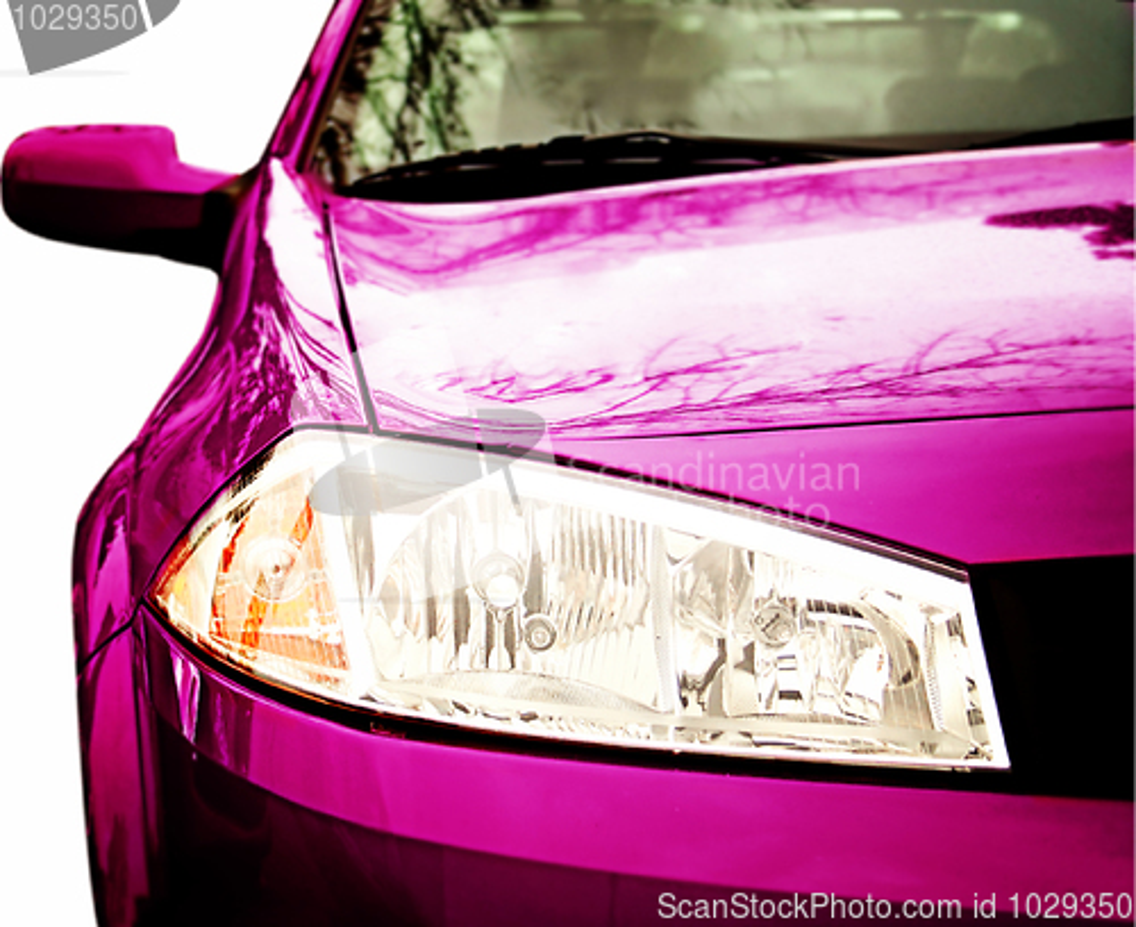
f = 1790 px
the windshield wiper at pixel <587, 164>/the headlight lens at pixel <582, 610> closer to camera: the headlight lens
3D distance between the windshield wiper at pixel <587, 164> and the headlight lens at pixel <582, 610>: 2.2 ft
